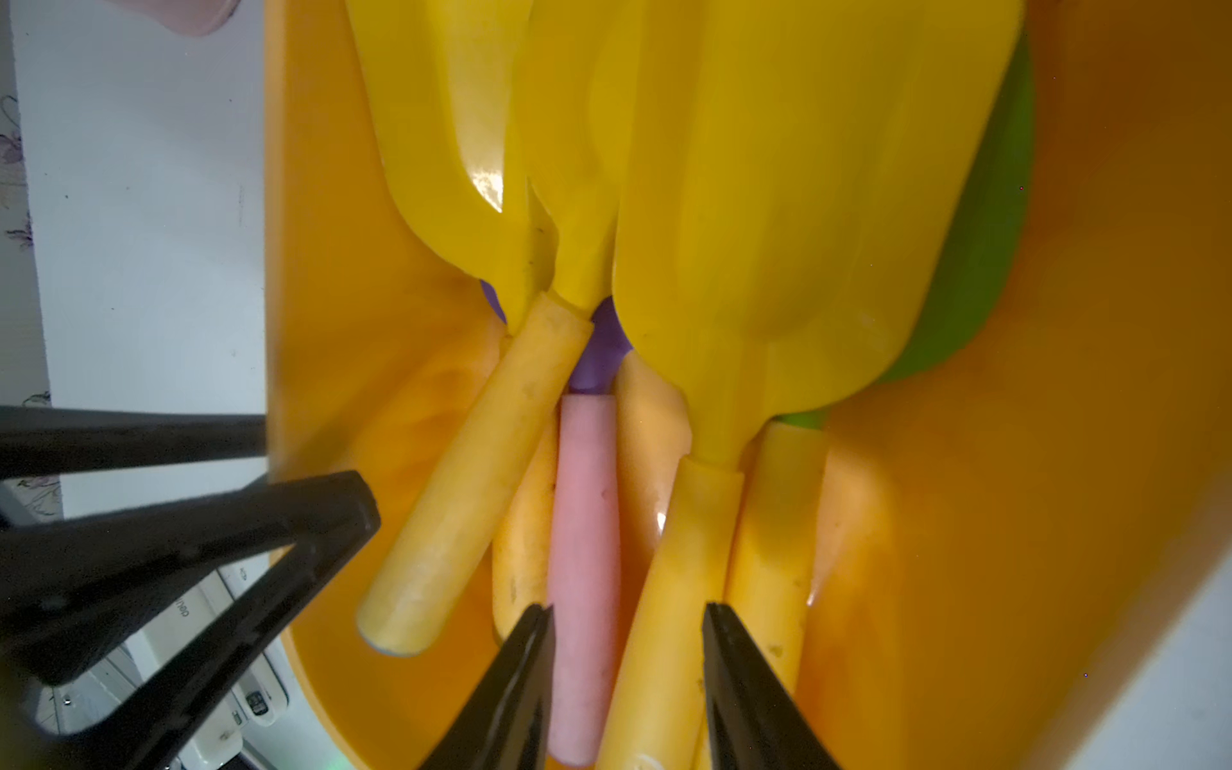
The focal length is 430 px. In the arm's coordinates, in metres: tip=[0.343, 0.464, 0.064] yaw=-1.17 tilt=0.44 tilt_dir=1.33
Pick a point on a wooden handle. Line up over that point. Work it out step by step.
Wooden handle: at (464, 501)
Going straight down, the gripper lands at: (639, 585)
Offset right in the picture ≈ -0.040 m
Offset up in the picture ≈ 0.021 m
Picture right, in the arm's axes = (cos(yaw), sin(yaw)) = (cos(-1.17), sin(-1.17)) = (0.390, -0.921)
Picture up, in the arm's axes = (-sin(yaw), cos(yaw)) = (0.921, 0.390)
Move = offset right * picture right + offset up * picture up = -0.040 * (0.390, -0.921) + 0.021 * (0.921, 0.390) = (0.004, 0.045) m
Target = tip + move = (0.343, 0.464) + (0.004, 0.045) = (0.347, 0.509) m
Length of the move = sqrt(0.004^2 + 0.045^2) = 0.045 m
Lined up before the move (within 0.02 m)? 0.045 >= 0.02, so no
